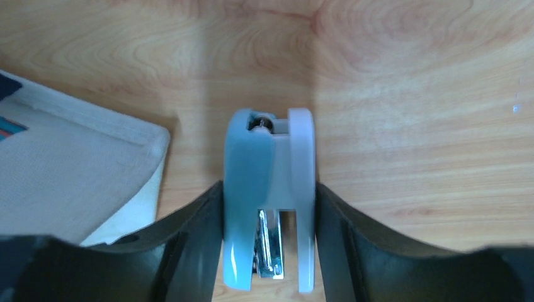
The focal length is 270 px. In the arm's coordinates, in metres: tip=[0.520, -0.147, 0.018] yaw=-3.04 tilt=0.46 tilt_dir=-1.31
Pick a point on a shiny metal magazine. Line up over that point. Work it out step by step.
Shiny metal magazine: pixel (269, 248)
Going straight down, the gripper lands at: (269, 185)
Error right in the image ≈ 0.003 m
Error up in the image ≈ -0.024 m
Image right, in the arm's axes = (cos(yaw), sin(yaw)) = (cos(-3.04), sin(-3.04)) = (-0.995, -0.101)
Image up, in the arm's axes = (-sin(yaw), cos(yaw)) = (0.101, -0.995)
Move = error right * image right + error up * image up = 0.003 * (-0.995, -0.101) + (-0.024) * (0.101, -0.995) = (-0.005, 0.024) m
Target = tip + move = (0.520, -0.147) + (-0.005, 0.024) = (0.515, -0.123) m
Length of the move = sqrt((-0.005)^2 + 0.024^2) = 0.025 m
Lined up already (within 0.02 m)? 0.025 >= 0.02, so no
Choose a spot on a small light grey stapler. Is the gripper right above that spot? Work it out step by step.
Small light grey stapler: pixel (267, 170)
Going straight down, the gripper lands at: (269, 185)
Error right in the image ≈ 0.001 m
Error up in the image ≈ 0.022 m
Image right, in the arm's axes = (cos(yaw), sin(yaw)) = (cos(-3.04), sin(-3.04)) = (-0.995, -0.101)
Image up, in the arm's axes = (-sin(yaw), cos(yaw)) = (0.101, -0.995)
Move = error right * image right + error up * image up = 0.001 * (-0.995, -0.101) + 0.022 * (0.101, -0.995) = (0.001, -0.022) m
Target = tip + move = (0.520, -0.147) + (0.001, -0.022) = (0.521, -0.169) m
Length of the move = sqrt(0.001^2 + (-0.022)^2) = 0.022 m
Lined up (within 0.02 m)? 0.022 >= 0.02, so no
